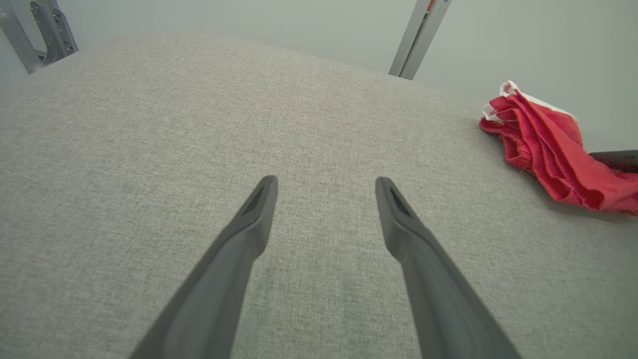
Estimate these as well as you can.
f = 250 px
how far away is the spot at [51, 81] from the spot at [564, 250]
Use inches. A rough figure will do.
Estimated: 20 inches.

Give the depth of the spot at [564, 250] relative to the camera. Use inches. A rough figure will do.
About 8 inches from the camera.

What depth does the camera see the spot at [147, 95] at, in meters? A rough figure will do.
0.23 meters from the camera.

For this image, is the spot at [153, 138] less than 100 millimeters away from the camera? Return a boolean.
false

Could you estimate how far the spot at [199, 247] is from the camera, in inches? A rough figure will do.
I'd say 6 inches.

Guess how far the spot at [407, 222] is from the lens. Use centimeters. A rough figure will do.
Its depth is about 8 centimeters.

